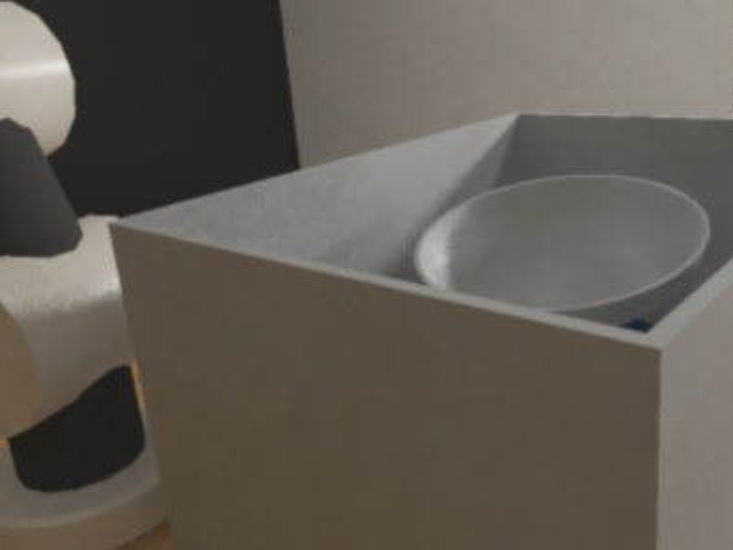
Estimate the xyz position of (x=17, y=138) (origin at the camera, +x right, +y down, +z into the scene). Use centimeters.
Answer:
(-21.6, -8.5, 47.0)

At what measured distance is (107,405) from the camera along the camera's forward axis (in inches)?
19.66

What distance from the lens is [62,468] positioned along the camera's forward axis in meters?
0.495

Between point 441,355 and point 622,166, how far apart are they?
0.410 m

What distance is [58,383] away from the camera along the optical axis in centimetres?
45.0

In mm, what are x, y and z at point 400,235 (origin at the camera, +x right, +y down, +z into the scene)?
(26, -30, 561)

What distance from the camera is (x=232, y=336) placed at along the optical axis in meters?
0.347

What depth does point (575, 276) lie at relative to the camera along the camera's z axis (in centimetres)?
45.8

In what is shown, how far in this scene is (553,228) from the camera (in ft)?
1.622

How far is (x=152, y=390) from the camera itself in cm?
42.2

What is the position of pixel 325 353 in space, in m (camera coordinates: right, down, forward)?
(-0.016, 0.031, 0.301)

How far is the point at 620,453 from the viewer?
216mm

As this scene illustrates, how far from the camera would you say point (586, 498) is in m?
0.230
